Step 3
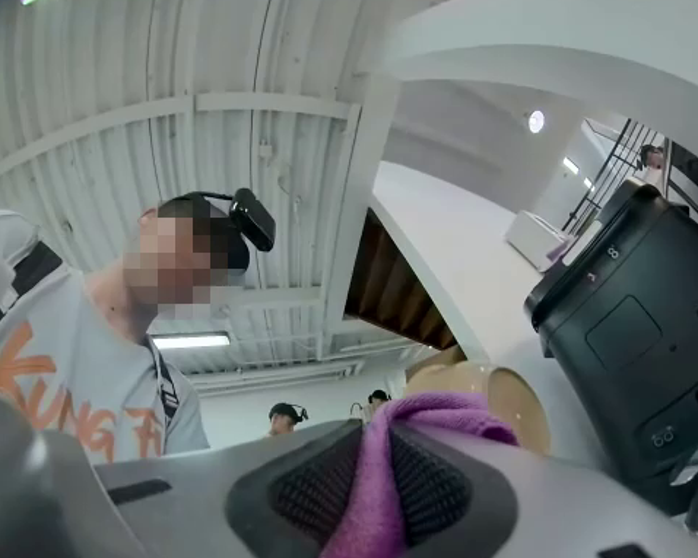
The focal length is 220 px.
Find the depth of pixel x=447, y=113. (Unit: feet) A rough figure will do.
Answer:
9
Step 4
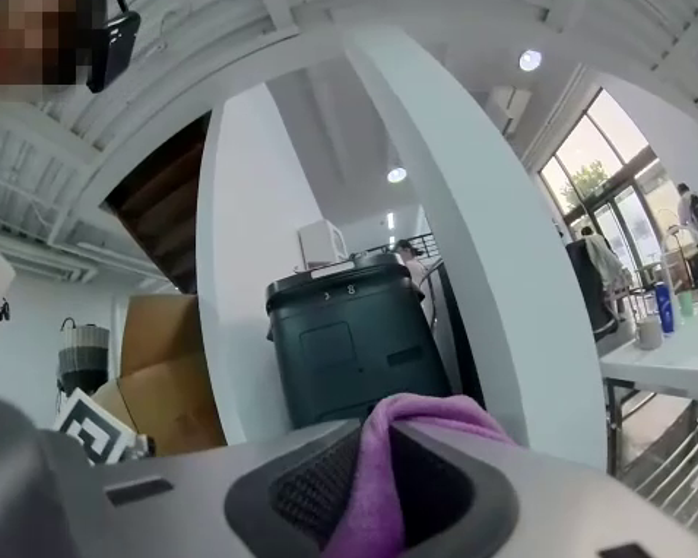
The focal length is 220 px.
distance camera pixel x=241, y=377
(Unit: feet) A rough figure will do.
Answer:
2
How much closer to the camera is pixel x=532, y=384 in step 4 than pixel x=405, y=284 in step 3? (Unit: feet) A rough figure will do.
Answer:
7
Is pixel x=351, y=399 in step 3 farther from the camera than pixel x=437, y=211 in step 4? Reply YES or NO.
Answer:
YES
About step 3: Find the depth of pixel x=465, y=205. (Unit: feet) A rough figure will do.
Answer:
7
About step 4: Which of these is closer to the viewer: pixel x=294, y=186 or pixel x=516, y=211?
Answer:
pixel x=516, y=211
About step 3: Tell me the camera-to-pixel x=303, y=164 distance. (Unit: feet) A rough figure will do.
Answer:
5
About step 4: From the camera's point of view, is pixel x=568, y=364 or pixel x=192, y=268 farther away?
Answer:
pixel x=192, y=268
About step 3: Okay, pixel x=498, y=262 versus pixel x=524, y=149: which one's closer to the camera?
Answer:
pixel x=498, y=262
